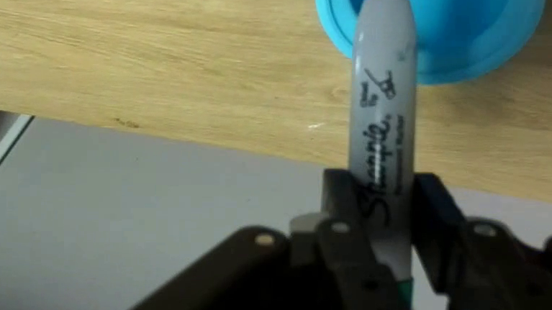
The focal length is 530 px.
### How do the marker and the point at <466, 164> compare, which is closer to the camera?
the marker

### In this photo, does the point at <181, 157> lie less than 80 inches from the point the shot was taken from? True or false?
true

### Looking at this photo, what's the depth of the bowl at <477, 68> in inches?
9.8 inches

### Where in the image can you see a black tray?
I don't see any black tray in this image.

